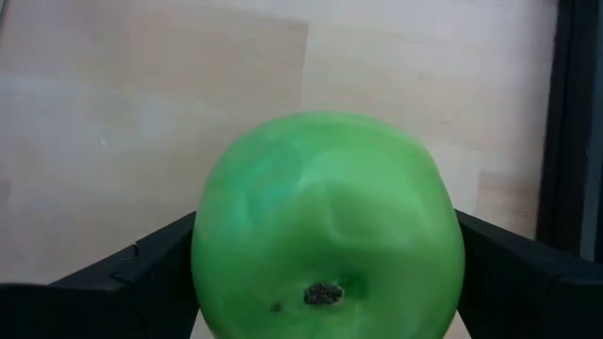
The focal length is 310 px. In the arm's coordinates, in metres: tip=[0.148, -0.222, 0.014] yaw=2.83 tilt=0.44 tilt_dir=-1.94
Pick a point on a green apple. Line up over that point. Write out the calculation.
Green apple: pixel (327, 250)
Where the gripper would land: (329, 219)
Offset right in the image ≈ -0.006 m
Offset up in the image ≈ -0.003 m
Image right, in the arm's axes = (cos(yaw), sin(yaw)) = (cos(2.83), sin(2.83)) = (-0.952, 0.307)
Image up, in the arm's axes = (-sin(yaw), cos(yaw)) = (-0.307, -0.952)
Move = offset right · image right + offset up · image up = -0.006 · (-0.952, 0.307) + (-0.003) · (-0.307, -0.952) = (0.007, 0.001) m
New position = tip + move = (0.148, -0.222) + (0.007, 0.001) = (0.155, -0.221) m
Distance to move = √(0.007² + 0.001²) = 0.007 m
Lined up before the move (within 0.02 m)? 0.007 < 0.02, so yes
